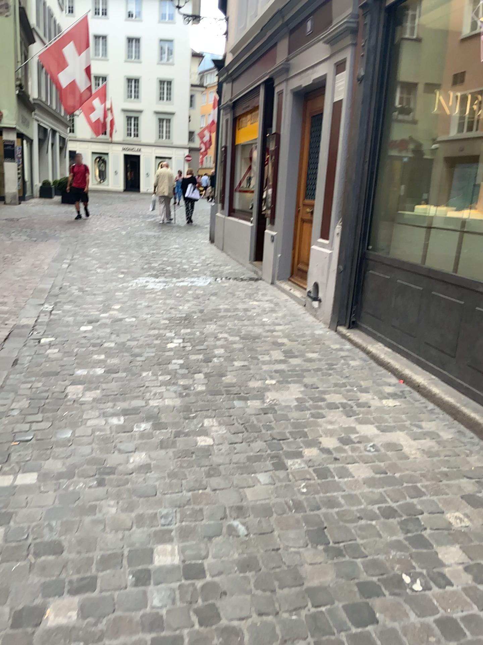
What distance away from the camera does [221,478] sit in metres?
2.47

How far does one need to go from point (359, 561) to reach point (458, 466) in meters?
0.94

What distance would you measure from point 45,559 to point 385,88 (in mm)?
4214

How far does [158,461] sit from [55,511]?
21.9 inches

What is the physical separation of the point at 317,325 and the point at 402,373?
1.30 meters

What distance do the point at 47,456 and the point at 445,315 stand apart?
252cm

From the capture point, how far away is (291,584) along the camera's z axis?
6.02ft

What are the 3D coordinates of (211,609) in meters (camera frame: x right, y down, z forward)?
(-0.09, 0.95, 1.73)

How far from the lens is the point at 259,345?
174 inches

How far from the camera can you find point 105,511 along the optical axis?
2.21m

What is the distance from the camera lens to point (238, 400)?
3.39 meters

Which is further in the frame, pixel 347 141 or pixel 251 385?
pixel 347 141

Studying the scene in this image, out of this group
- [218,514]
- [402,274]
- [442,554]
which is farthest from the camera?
[402,274]

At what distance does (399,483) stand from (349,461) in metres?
0.28

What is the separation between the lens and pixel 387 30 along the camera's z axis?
4.41 m

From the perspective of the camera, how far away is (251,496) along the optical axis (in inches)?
92.0

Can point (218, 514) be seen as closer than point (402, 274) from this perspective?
Yes

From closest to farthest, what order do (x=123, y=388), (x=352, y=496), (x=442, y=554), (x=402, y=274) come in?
(x=442, y=554), (x=352, y=496), (x=123, y=388), (x=402, y=274)

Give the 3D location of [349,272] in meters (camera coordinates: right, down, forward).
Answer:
(0.95, -0.38, 4.65)

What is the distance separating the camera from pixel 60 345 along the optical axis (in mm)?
4289

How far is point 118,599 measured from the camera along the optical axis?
68.9 inches

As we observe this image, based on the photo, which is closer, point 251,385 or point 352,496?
point 352,496

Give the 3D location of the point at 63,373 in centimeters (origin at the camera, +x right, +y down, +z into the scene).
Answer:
(-126, 41, 380)
